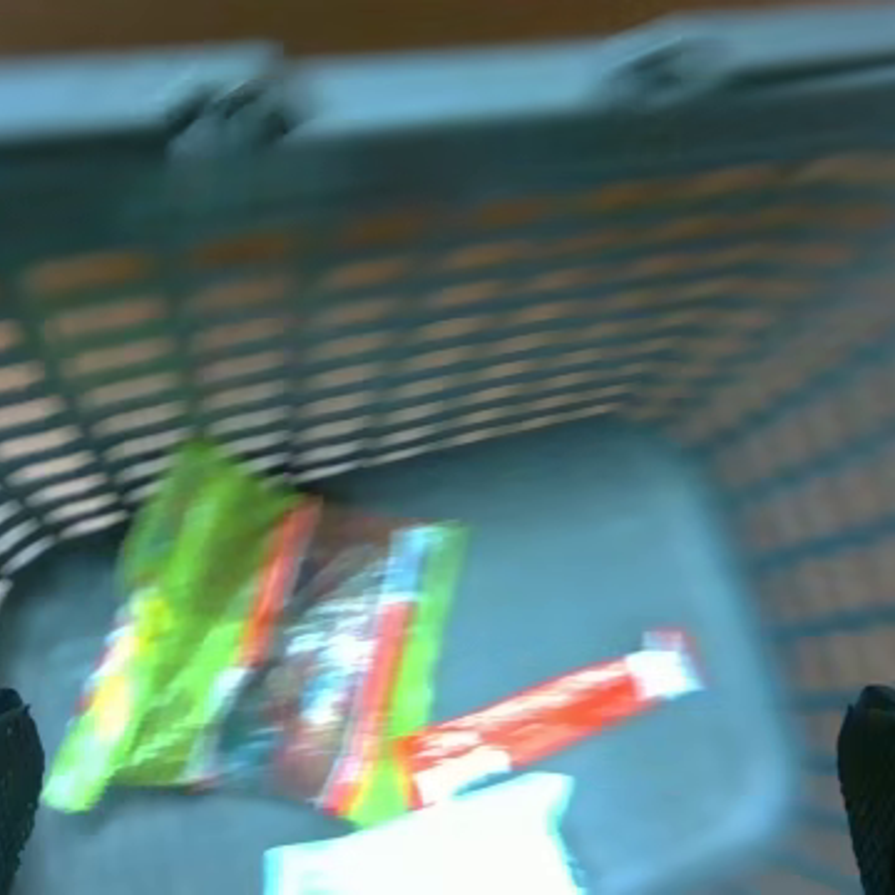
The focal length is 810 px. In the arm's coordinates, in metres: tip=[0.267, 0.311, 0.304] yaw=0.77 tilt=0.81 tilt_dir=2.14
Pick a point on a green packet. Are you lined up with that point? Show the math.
Green packet: pixel (274, 642)
Going straight down, the gripper lands at: (310, 726)
Error right in the image ≈ -0.018 m
Error up in the image ≈ 0.035 m
Image right, in the arm's axes = (cos(yaw), sin(yaw)) = (cos(0.77), sin(0.77)) = (0.718, 0.696)
Image up, in the arm's axes = (-sin(yaw), cos(yaw)) = (-0.696, 0.718)
Move = error right * image right + error up * image up = -0.018 * (0.718, 0.696) + 0.035 * (-0.696, 0.718) = (-0.037, 0.013) m
Target = tip + move = (0.267, 0.311) + (-0.037, 0.013) = (0.230, 0.324) m
Distance to move = sqrt((-0.037)^2 + 0.013^2) = 0.039 m
Lined up (within 0.02 m)? 0.039 >= 0.02, so no
